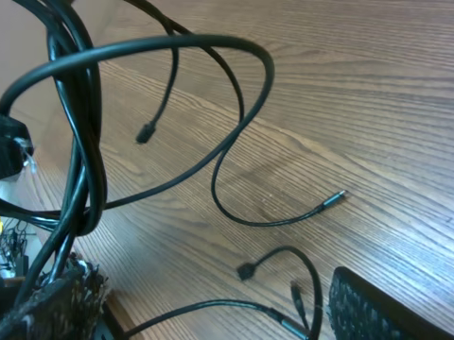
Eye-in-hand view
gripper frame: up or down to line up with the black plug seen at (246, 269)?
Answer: Down
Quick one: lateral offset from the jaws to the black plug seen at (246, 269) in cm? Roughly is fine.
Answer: Right 3 cm
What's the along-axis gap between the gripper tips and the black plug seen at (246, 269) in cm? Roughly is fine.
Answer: Around 21 cm
